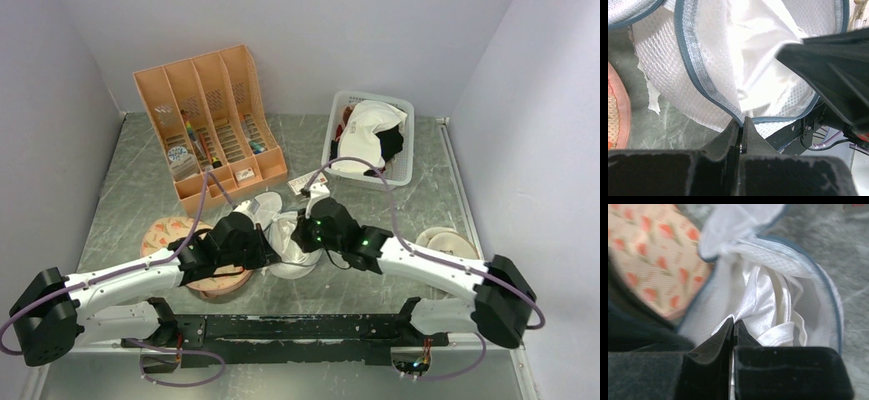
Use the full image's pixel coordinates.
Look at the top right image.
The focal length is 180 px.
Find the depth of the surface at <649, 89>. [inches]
8 in
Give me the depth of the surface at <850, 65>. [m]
0.10 m
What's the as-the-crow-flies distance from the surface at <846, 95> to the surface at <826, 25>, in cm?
8 cm
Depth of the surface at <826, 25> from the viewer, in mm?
158 mm
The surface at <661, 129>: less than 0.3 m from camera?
Yes
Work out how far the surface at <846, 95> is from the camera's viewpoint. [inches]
5 in
